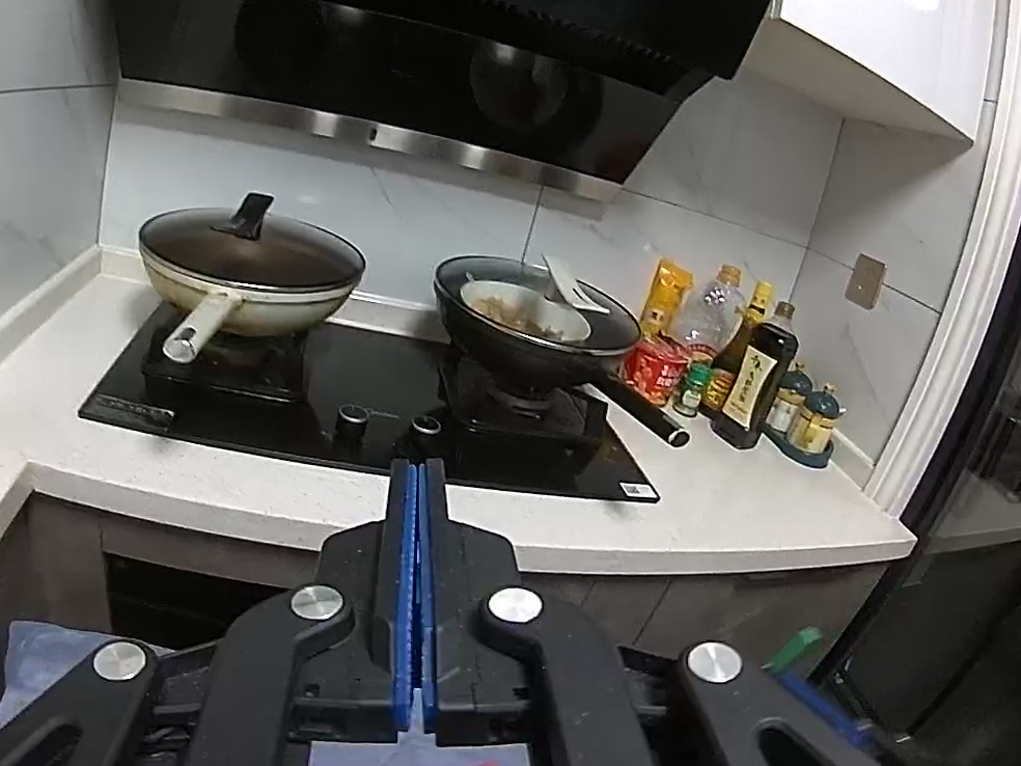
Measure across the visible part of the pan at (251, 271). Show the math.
Actual span: about 17.7 cm
Edges: (240, 205), (271, 337)
Span in pixels = sqrt((271 - 240)^2 + (337 - 205)^2) = 136 px
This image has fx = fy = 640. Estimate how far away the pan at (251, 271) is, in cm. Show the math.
Distance from the camera = focal length * actual span / span in pixels = 640 * 17.7 / 136 = 83.3 cm
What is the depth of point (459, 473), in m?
0.769
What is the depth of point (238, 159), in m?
1.068
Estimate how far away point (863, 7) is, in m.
0.673
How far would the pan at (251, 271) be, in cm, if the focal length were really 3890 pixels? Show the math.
Distance from the camera = focal length * actual span / span in pixels = 3890 * 17.7 / 136 = 506.3 cm
